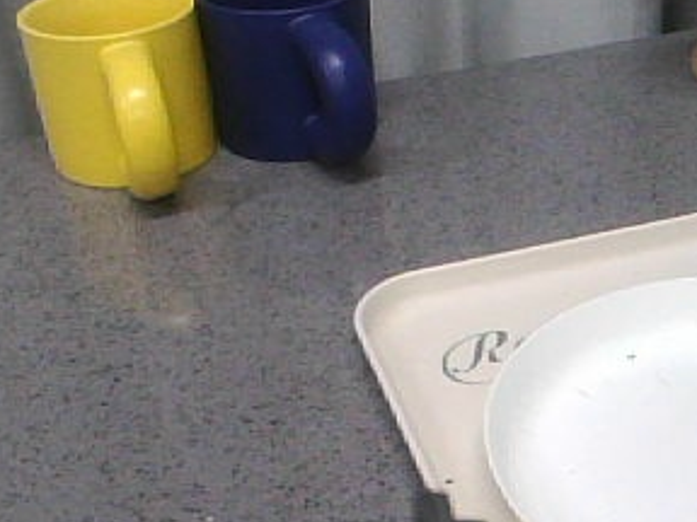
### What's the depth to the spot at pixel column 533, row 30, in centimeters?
Roughly 72.2 cm

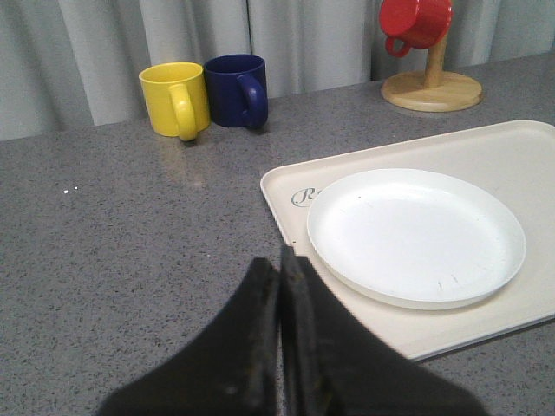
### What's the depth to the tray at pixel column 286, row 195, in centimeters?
Roughly 46.6 cm

